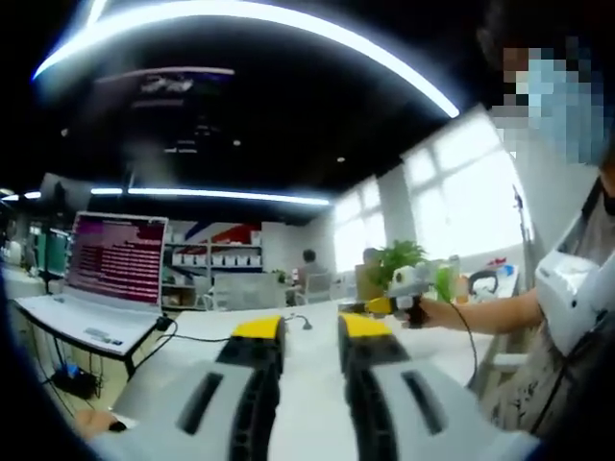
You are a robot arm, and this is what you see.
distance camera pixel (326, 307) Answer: Pixel (326, 307) sits about 46 inches away.
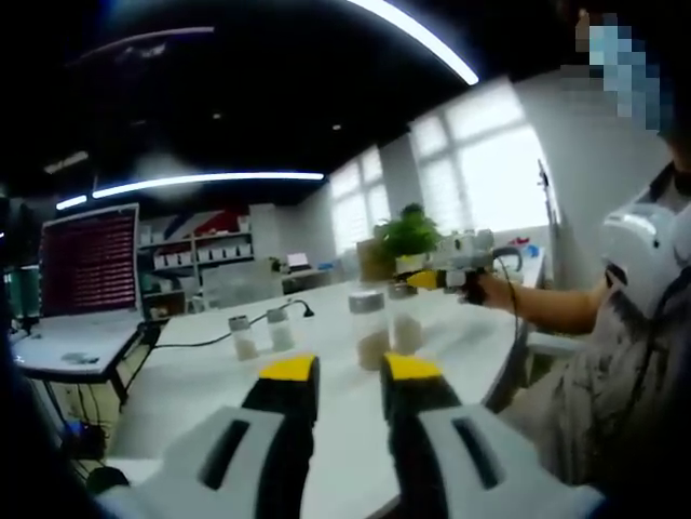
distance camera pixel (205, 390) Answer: Pixel (205, 390) sits about 10 inches away.
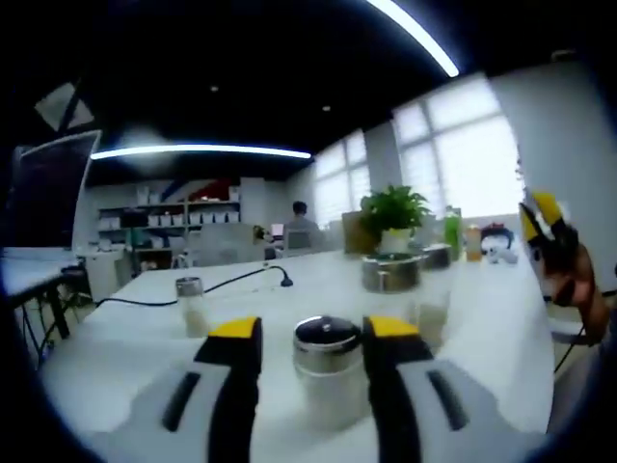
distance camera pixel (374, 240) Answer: Pixel (374, 240) sits about 42 inches away.
